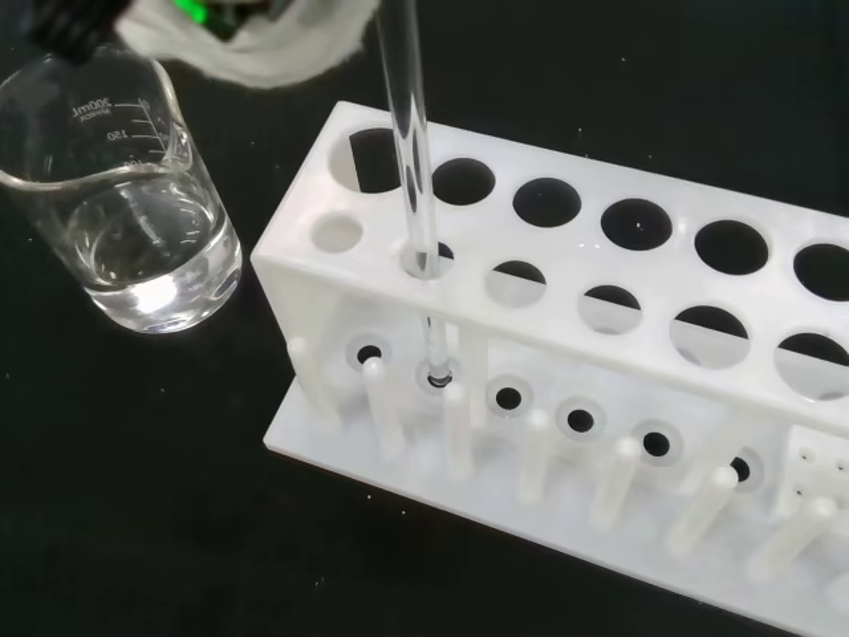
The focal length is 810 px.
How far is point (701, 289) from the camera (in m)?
0.23
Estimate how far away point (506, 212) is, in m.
0.25
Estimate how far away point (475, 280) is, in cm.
24.2
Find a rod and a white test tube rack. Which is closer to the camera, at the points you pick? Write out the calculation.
Rod: pixel (417, 205), depth ≈ 21.3 cm
White test tube rack: pixel (585, 434), depth ≈ 30.4 cm
Compare the depths: 21.3 < 30.4
Closer to the camera: rod
